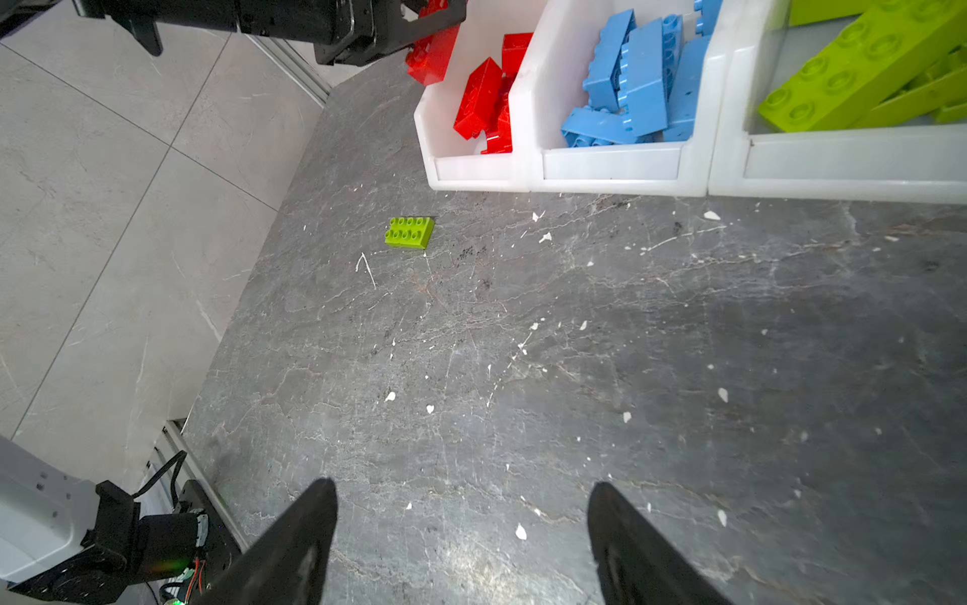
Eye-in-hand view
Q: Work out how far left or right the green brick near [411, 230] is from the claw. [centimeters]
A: Left 5.5 cm.
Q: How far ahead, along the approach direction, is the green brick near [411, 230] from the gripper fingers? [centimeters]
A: About 31.4 cm.
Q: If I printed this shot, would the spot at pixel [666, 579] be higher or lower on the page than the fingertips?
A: Lower.
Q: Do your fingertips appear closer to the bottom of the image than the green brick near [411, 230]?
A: Yes.
